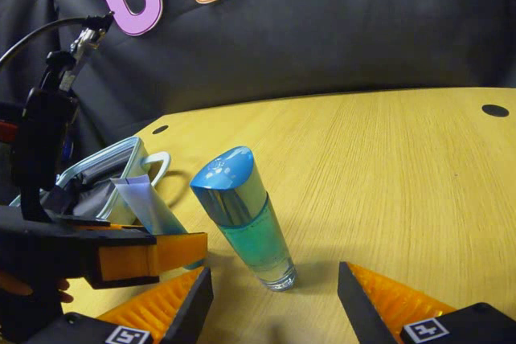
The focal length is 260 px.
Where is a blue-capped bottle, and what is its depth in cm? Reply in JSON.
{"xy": [227, 205], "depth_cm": 13.3}
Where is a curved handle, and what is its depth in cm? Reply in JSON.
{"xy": [160, 157], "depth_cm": 44.0}
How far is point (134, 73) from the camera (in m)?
0.80
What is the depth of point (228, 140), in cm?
55.3
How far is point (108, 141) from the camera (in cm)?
110.3
